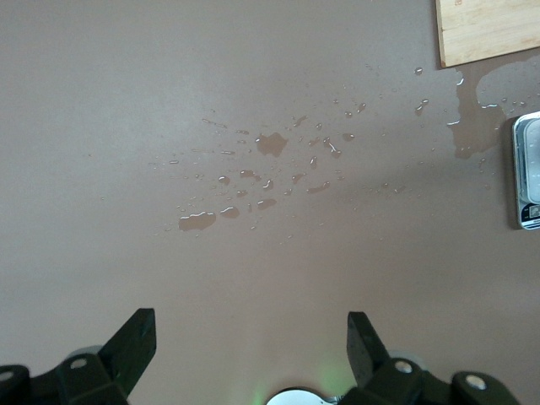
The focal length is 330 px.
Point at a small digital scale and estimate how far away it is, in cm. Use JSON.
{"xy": [526, 128], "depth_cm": 52.0}
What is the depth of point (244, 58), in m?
0.54
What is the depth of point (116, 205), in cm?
60.8
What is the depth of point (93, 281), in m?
0.65
